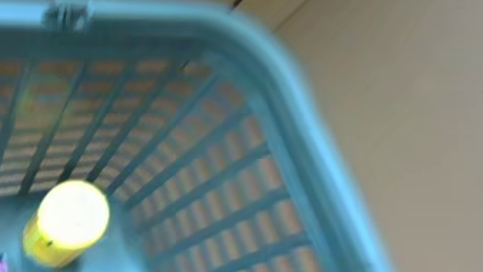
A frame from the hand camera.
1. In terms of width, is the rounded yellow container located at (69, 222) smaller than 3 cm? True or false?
false
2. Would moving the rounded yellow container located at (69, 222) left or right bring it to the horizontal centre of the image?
right
